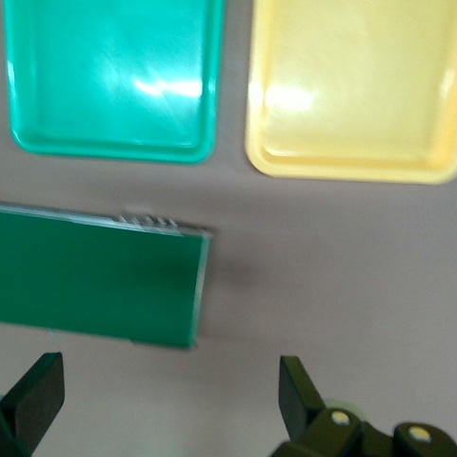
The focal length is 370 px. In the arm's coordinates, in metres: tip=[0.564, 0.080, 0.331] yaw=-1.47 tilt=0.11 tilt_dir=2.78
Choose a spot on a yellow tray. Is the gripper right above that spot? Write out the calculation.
Yellow tray: pixel (367, 86)
Spot straight below the gripper: (201, 219)
Offset right in the picture ~ 0.204 m
Offset up in the picture ~ 0.168 m
Picture right, in the arm's axes = (cos(yaw), sin(yaw)) = (cos(-1.47), sin(-1.47)) = (0.101, -0.995)
Picture up, in the arm's axes = (-sin(yaw), cos(yaw)) = (0.995, 0.101)
Move = offset right * picture right + offset up * picture up = 0.204 * (0.101, -0.995) + 0.168 * (0.995, 0.101) = (0.188, -0.186) m
Target = tip + move = (0.564, 0.080) + (0.188, -0.186) = (0.752, -0.106) m
Length of the move = sqrt(0.188**2 + (-0.186)**2) = 0.264 m
Lined up (within 0.02 m)? 0.264 >= 0.02, so no
